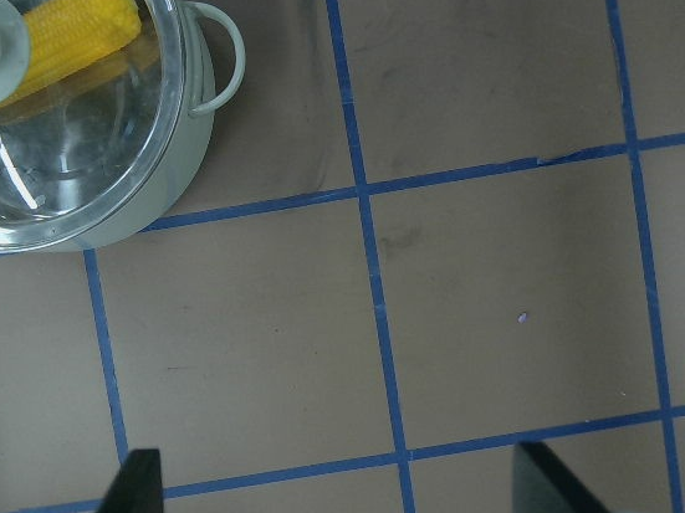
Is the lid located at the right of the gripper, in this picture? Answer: No.
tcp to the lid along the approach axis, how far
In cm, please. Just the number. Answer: 29.2
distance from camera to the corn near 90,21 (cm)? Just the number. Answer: 40.0
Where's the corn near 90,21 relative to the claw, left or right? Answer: left
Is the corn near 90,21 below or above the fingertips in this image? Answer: Above.
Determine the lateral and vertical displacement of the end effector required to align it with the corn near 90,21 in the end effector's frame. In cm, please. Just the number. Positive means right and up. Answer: [-15.2, 19.1]
